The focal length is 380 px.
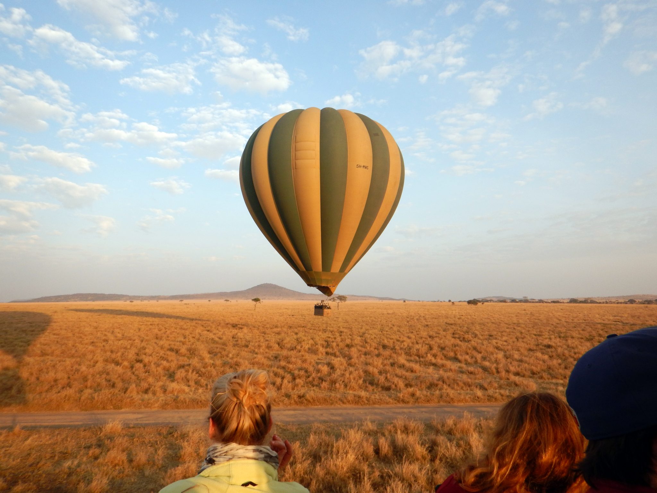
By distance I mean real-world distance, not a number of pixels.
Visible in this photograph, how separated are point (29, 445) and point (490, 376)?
13.2m

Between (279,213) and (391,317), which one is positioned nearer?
(279,213)

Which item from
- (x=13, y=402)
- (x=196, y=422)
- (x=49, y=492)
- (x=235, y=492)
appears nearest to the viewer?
(x=235, y=492)

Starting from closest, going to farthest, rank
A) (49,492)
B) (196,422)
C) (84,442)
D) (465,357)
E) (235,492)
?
(235,492) → (49,492) → (84,442) → (196,422) → (465,357)

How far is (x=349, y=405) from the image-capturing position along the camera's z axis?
1045 cm

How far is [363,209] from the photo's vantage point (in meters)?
17.1

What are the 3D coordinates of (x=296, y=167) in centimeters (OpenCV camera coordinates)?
(-137, -339, 1650)

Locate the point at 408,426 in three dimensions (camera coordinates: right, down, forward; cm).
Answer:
(167, 374, 797)

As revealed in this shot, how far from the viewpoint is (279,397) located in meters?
10.8

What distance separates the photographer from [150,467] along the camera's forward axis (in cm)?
627

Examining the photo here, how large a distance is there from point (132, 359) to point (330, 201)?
10.4 metres

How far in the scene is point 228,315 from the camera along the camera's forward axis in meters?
43.9

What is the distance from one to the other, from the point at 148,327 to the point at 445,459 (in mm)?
26120

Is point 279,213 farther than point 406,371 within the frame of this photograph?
Yes

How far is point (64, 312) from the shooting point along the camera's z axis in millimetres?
48188

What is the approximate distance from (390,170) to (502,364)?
944 cm

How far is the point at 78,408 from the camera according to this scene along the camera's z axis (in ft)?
32.7

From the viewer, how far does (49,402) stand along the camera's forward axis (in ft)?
33.6

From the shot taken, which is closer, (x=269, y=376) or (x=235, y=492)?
(x=235, y=492)

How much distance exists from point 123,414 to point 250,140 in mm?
13262

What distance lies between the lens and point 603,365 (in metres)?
1.32

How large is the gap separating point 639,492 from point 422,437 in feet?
22.9

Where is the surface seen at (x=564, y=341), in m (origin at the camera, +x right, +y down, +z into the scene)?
(13.17, 5.31, 21.45)
